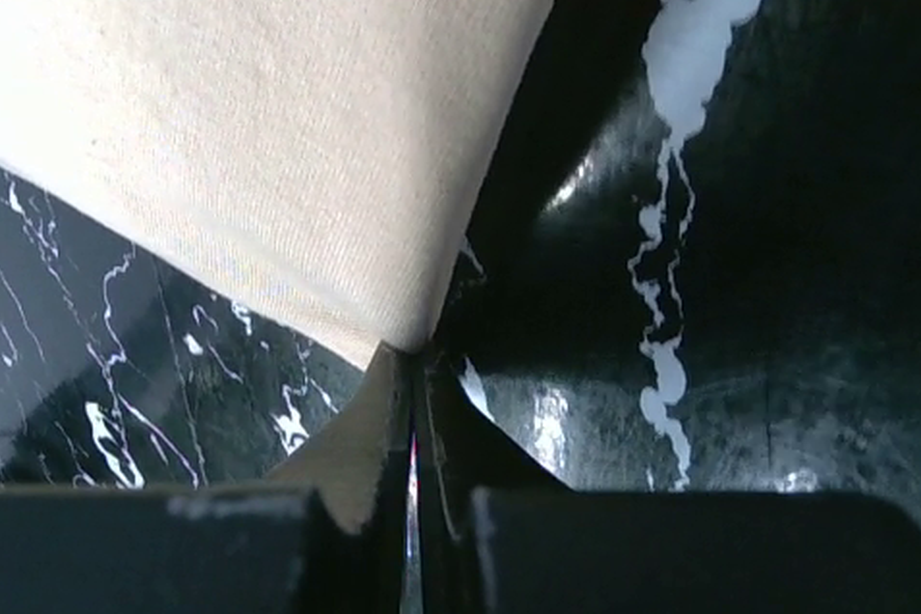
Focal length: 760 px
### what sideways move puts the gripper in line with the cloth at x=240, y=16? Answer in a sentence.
That's 28 mm to the left.

